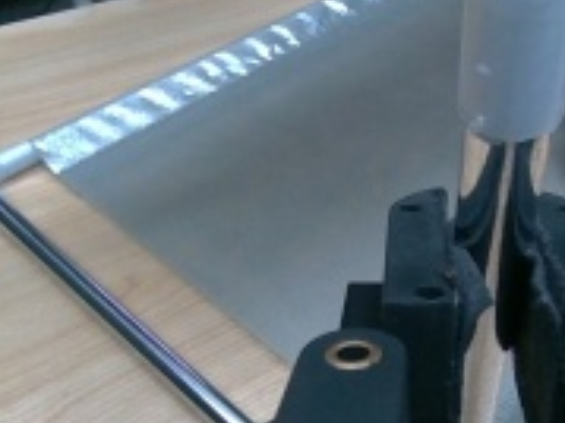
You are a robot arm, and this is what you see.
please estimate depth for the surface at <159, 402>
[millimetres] about 241 millimetres
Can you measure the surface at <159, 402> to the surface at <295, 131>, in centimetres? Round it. about 15 centimetres
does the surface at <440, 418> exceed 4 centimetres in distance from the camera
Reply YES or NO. YES
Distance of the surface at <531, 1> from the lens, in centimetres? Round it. about 7 centimetres
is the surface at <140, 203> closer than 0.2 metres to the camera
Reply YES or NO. NO
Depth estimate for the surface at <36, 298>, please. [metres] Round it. about 0.28 metres
